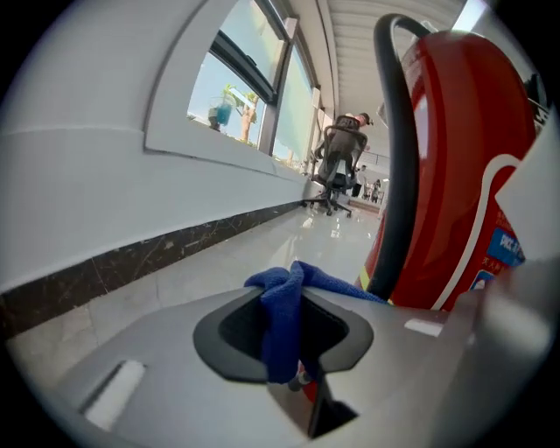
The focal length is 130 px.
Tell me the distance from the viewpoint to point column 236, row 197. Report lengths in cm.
It's 52.0 cm away.
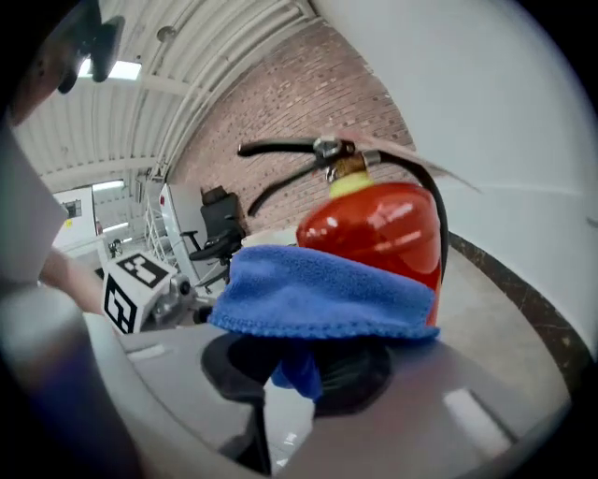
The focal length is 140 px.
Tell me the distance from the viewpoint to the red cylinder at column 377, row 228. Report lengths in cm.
It's 7.8 cm away.
